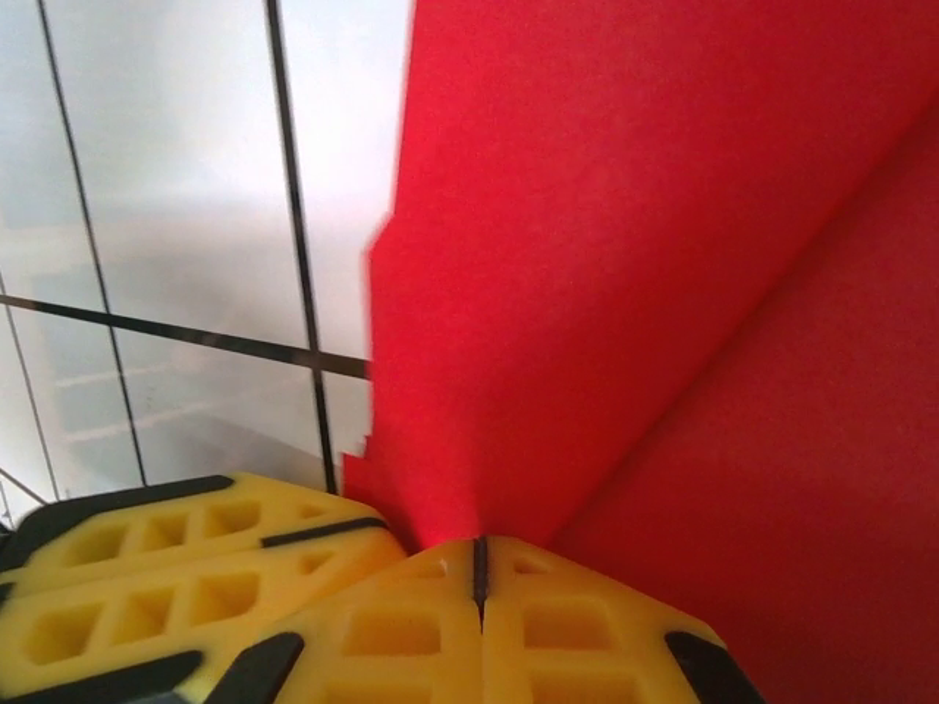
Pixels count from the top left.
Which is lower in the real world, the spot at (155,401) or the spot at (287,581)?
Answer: The spot at (155,401)
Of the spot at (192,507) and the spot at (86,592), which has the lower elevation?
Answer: The spot at (192,507)
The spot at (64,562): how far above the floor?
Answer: Roughly 4.6 centimeters
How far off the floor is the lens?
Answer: Roughly 7.1 centimeters
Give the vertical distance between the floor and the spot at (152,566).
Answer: Roughly 3.7 centimeters
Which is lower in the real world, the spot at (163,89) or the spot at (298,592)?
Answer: The spot at (163,89)
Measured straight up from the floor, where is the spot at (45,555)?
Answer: Roughly 4.7 centimeters
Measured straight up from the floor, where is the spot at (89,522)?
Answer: Roughly 3.9 centimeters
